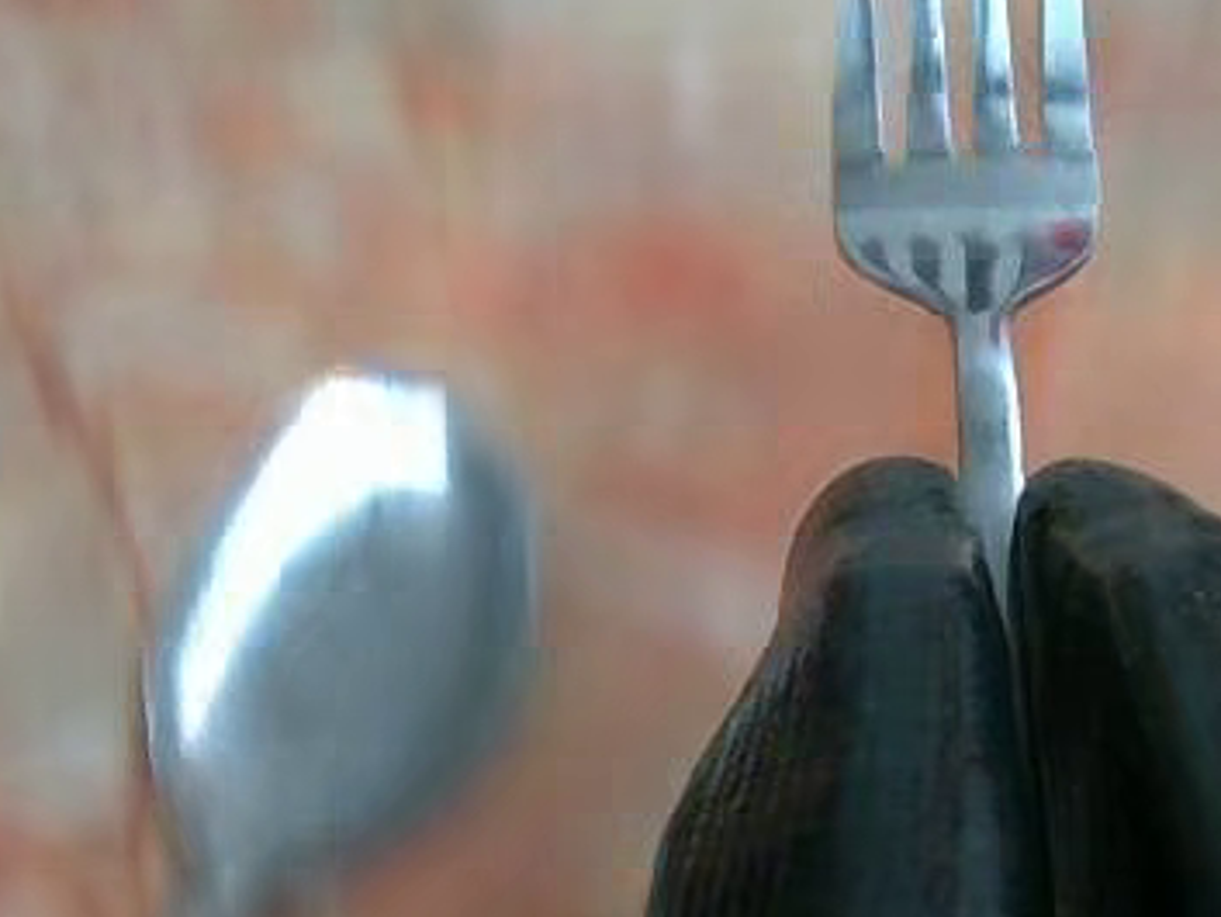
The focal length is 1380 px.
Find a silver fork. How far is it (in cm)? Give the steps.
Location: (980, 230)
Edges: (835, 200), (1098, 200)
Size in the image = 1098 - 835 = 263 px
Physical size ≈ 2.3 cm
Depth = focal length · physical size / size in the image = 1380 · 2.3 / 263 = 12.1 cm
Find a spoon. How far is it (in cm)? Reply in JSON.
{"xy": [344, 652], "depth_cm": 15.3}
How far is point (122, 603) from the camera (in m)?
0.165
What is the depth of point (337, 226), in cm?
22.2
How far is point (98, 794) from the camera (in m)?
0.146
